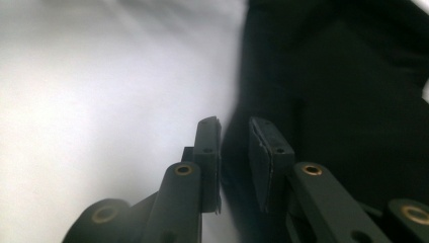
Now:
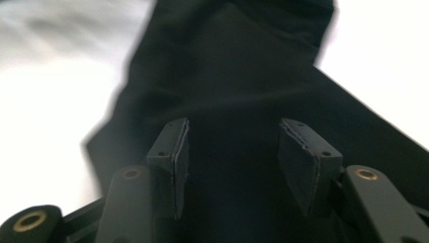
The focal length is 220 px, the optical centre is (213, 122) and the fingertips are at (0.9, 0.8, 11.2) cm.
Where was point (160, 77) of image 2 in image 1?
[269, 85]
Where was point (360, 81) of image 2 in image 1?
out of view
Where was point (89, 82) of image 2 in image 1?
[187, 77]
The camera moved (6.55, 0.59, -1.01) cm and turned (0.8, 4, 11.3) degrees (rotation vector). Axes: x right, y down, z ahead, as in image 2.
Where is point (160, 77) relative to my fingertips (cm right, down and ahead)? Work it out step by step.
Same point in image 1: (269, 85)
Lens distortion: small
With the camera's turn undone = (269, 85) rotated by (-0.8, -4, -11.3) degrees = (245, 80)
Disparity in x = 245 - 160 = 85 px
Pixels from centre = 245 - 213 = 32 px
Depth = (focal length * move right - pixels from centre * move ahead) / disparity = (220 * 6.55 - 32 * (-1.01)) / 85 = (1441 - (-32.32)) / 85 = 1473.32 / 85 = 17.3 cm
Right of the camera = (x - centre x) * depth / focal length = (160 - 213) * 17.3 / 220 = -4.2 cm
Down from the camera = (y - centre y) * depth / focal length = (77 - 122) * 17.3 / 220 = -3.5 cm
From the fingertips = (right, down, depth) - fingertips = (-4.2, -3.5, 17.3) - (0.9, 0.8, 11.2) = (-5.1, -4.3, 6.1) cm
Would closing now pinch that exact spot? no
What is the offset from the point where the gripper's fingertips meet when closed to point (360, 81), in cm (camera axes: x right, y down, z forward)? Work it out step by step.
Same point in image 1: out of view, so can't triangulate
Estimated depth ≈ 17.8 cm
Right of the camera = (x - centre x) * depth / focal length = (360 - 213) * 17.8 / 220 = 11.9 cm
Down from the camera = (y - centre y) * depth / focal length = (81 - 122) * 17.8 / 220 = -3.3 cm
From the fingertips = (right, down, depth) - fingertips = (11.9, -3.3, 17.8) - (0.9, 0.8, 11.2) = (11.0, -4.1, 6.6) cm
Would closing now pinch that exact spot? no
